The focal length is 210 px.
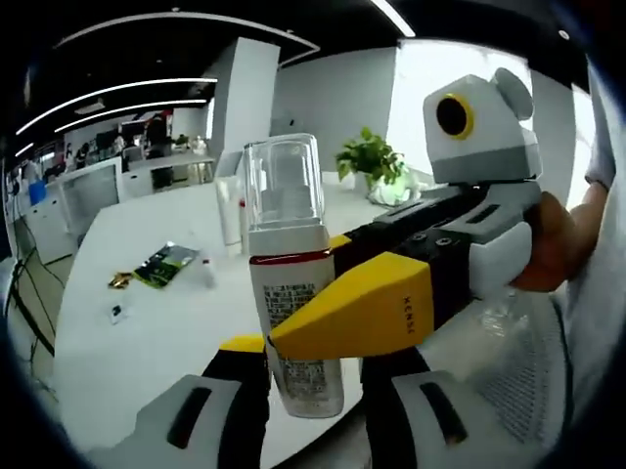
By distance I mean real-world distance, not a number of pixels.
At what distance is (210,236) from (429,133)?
1.840 feet

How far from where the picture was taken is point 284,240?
6.3cm

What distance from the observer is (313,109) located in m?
2.792

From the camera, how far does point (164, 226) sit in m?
0.546

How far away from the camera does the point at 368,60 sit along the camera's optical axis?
202.2 cm

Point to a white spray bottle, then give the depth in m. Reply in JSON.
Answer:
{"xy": [292, 292], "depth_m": 0.062}

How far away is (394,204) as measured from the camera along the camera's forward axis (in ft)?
3.203

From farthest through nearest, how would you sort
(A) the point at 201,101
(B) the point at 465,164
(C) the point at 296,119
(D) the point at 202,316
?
(A) the point at 201,101 → (C) the point at 296,119 → (D) the point at 202,316 → (B) the point at 465,164

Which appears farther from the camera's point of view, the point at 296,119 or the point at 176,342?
the point at 296,119

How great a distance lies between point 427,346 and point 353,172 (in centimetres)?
99.2

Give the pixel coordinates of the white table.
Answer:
[136,342]

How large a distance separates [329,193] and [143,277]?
34.84 inches

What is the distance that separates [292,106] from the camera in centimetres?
301.1

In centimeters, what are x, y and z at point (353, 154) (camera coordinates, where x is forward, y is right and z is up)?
(105.4, 19.8, 43.0)

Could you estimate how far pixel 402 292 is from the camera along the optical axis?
46 mm

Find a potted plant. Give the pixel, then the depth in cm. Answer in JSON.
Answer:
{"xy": [372, 167], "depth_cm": 102.6}

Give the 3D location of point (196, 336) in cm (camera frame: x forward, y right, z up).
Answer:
(25.3, -18.7, -15.8)

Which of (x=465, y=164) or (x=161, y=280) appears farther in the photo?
(x=161, y=280)

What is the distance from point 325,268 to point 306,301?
12 mm

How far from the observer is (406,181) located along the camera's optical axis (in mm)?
1112
